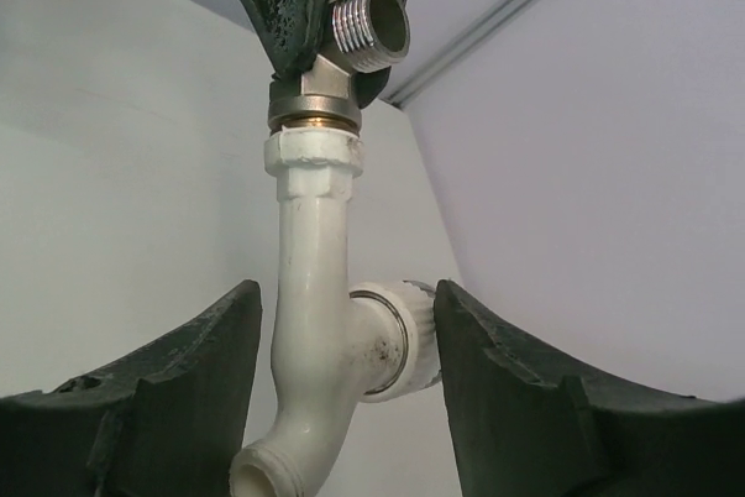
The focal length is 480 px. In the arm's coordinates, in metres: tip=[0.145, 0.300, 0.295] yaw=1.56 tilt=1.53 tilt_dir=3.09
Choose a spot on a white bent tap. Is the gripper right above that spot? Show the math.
White bent tap: at (358, 345)
Where the gripper would land: (56, 446)
Offset right in the picture ≈ -0.011 m, ignoring height (the point only appears right of the landing spot because of the viewpoint)
Offset up in the picture ≈ -0.027 m, ignoring height (the point only appears above the landing spot because of the viewpoint)
Picture right, in the arm's axes = (cos(yaw), sin(yaw)) = (cos(1.56), sin(1.56)) = (0.011, 1.000)
Picture up, in the arm's axes = (-sin(yaw), cos(yaw)) = (-1.000, 0.011)
Move = offset right × picture right + offset up × picture up = -0.011 × (0.011, 1.000) + (-0.027) × (-1.000, 0.011) = (0.027, -0.011) m
Goal = tip + move = (0.145, 0.300) + (0.027, -0.011) = (0.172, 0.289) m
Length of the move = √(0.027² + (-0.011)²) = 0.029 m
Lined up (within 0.02 m)? 0.029 ≥ 0.02, so no
